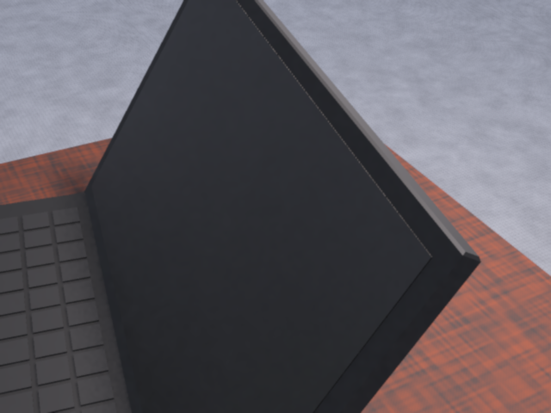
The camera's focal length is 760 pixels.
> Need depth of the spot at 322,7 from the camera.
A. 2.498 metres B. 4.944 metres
A. 2.498 metres
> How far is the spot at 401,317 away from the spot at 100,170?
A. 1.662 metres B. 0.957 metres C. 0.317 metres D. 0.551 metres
C. 0.317 metres
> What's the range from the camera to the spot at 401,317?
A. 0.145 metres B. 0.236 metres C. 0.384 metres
B. 0.236 metres
